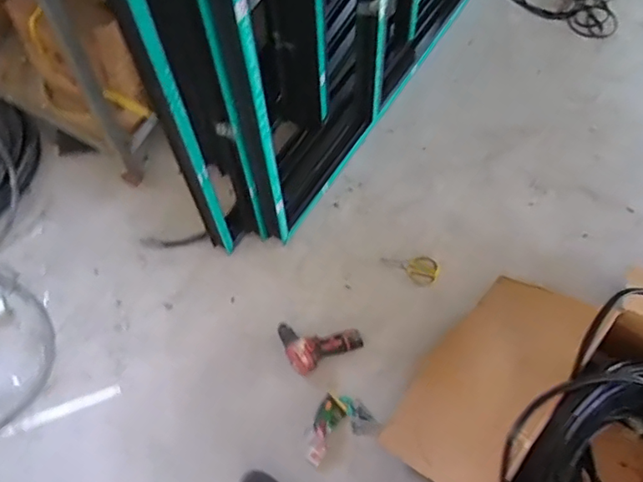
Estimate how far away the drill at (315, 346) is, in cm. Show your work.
Edges: (279, 337), (364, 344)
Actual span ≈ 23.3 cm
Span in pixels = √((364 - 279)² + (344 - 337)²) = 85 px
Focal length ≈ 530 px
Distance = focal length · actual span / span in pixels = 530 · 23.3 / 85 = 145.3 cm
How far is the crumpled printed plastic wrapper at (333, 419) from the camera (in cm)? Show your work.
Edges: (305, 456), (375, 417)
Actual span ≈ 20.9 cm
Span in pixels = √((375 - 305)² + (456 - 417)²) = 80 px
Distance = focal length · actual span / span in pixels = 530 · 20.9 / 80 = 138.5 cm
